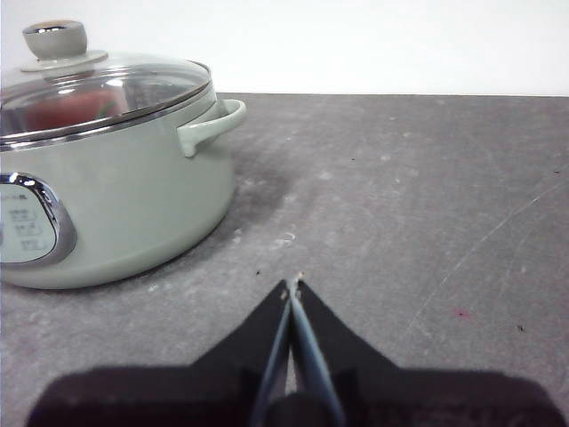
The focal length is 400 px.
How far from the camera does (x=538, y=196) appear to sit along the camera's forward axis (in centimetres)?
40.6

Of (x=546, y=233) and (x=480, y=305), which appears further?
(x=546, y=233)

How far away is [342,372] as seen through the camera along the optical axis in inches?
2.82

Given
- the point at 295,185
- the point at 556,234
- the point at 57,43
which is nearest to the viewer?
the point at 57,43

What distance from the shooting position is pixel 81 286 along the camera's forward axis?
12.54 inches

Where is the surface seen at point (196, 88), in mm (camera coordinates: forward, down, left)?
(333, -103, 79)

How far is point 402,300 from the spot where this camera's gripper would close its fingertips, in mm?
190

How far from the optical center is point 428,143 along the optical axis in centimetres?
53.8

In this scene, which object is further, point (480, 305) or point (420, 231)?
point (420, 231)

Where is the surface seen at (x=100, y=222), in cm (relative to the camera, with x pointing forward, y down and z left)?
(29.0, 0.8, 13.8)

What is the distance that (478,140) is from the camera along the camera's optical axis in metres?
0.533

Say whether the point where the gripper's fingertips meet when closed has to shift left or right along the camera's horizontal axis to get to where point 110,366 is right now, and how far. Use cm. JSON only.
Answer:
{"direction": "left", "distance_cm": 12.2}

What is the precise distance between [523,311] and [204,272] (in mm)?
247

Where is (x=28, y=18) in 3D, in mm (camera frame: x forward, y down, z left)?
(894, -435, 591)

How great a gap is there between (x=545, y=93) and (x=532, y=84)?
26mm

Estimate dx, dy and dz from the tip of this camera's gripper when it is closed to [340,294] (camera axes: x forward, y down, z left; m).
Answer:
(0.177, 0.038, -0.038)

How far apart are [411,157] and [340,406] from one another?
0.476m

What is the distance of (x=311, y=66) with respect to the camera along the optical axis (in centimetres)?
77.2

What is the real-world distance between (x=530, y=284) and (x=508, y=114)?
1.276 feet

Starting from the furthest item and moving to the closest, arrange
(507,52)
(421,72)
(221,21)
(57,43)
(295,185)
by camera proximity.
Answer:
(221,21) > (421,72) > (507,52) > (295,185) > (57,43)

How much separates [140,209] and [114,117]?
0.227 ft

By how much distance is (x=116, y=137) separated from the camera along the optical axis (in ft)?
0.903

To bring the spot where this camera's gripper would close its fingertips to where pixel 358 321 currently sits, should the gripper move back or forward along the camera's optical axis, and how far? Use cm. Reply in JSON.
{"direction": "forward", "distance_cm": 15.2}

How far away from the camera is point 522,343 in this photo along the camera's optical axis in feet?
0.852

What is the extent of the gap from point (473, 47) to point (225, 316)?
618 millimetres

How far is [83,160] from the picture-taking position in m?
0.269

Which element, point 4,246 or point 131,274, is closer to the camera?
point 4,246
